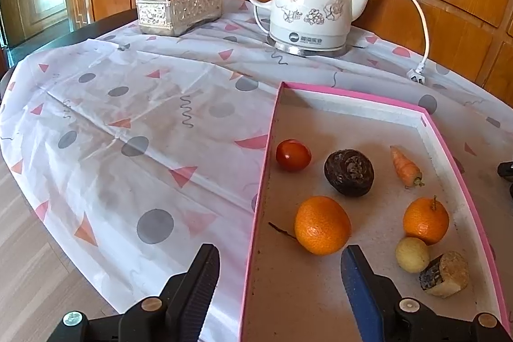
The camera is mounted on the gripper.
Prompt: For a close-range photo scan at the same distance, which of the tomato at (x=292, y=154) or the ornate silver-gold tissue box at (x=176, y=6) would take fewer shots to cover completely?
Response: the tomato

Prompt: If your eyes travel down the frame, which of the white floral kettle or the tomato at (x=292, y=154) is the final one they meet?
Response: the tomato

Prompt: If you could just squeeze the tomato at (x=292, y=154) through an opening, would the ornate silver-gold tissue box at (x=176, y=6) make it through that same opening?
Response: no

